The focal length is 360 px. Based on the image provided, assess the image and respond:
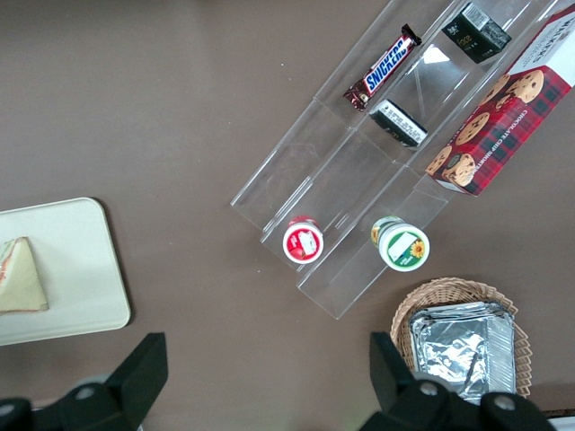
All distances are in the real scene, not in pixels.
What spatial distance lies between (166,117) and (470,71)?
497 millimetres

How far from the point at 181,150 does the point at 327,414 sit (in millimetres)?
568

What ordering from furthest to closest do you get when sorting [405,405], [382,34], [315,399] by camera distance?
[315,399]
[382,34]
[405,405]

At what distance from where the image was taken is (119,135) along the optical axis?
24.22 inches

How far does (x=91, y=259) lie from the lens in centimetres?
66.2

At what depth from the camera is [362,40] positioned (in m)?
0.568

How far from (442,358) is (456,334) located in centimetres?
4.9

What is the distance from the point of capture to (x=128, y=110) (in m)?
0.607

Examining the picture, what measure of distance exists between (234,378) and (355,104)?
1.795 ft

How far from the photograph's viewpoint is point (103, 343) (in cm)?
69.8

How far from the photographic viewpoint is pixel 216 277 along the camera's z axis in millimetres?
656

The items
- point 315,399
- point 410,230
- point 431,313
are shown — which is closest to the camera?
point 410,230

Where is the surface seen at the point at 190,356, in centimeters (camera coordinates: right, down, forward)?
(-19.8, 27.6, 68.8)

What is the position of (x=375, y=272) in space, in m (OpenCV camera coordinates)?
(0.129, 0.094, 0.562)

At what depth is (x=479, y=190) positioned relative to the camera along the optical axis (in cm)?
40.3

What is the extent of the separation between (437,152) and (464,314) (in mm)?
274

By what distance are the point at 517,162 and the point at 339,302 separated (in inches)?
14.61

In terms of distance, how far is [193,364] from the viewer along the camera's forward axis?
690 millimetres

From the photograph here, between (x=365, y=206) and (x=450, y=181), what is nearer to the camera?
(x=450, y=181)

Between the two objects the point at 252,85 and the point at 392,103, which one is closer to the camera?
the point at 392,103

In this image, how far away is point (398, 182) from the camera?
55.3cm

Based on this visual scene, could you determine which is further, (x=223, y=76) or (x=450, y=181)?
(x=223, y=76)

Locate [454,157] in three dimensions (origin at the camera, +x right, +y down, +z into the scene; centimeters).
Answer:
(19.4, -6.7, 43.1)
